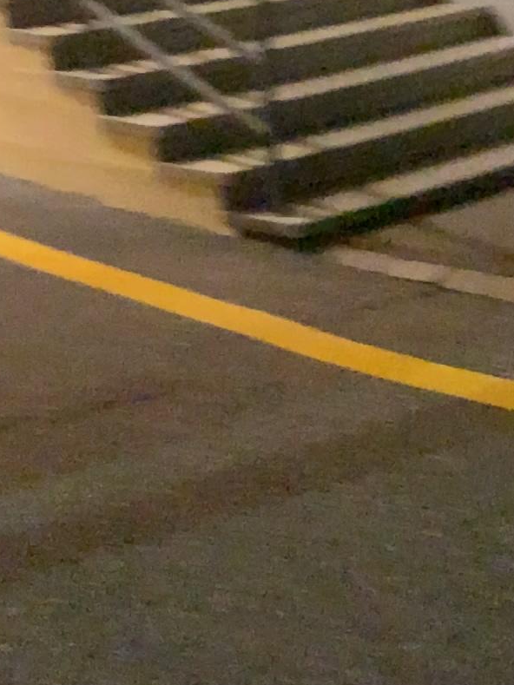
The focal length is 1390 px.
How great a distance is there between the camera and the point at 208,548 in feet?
9.58

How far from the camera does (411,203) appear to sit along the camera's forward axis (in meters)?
4.81

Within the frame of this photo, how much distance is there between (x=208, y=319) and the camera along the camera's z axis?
410 centimetres

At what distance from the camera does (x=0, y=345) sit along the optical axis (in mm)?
3987

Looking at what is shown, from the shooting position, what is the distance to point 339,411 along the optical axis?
350cm

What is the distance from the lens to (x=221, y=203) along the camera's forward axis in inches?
189

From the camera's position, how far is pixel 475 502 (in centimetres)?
302

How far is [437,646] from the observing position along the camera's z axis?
8.39 feet

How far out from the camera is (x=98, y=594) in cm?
279
